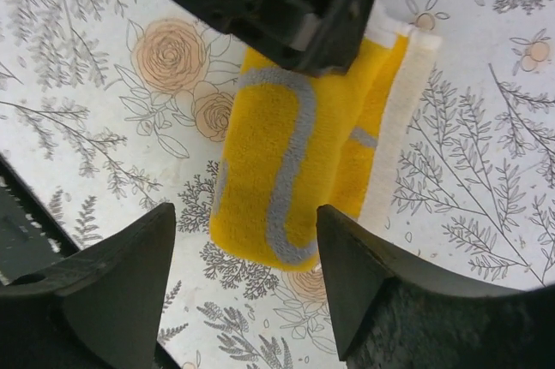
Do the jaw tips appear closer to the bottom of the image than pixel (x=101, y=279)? no
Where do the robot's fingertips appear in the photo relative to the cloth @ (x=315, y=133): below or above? below
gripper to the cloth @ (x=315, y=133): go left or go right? right
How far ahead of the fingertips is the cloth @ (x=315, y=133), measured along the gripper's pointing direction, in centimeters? 2.9 cm
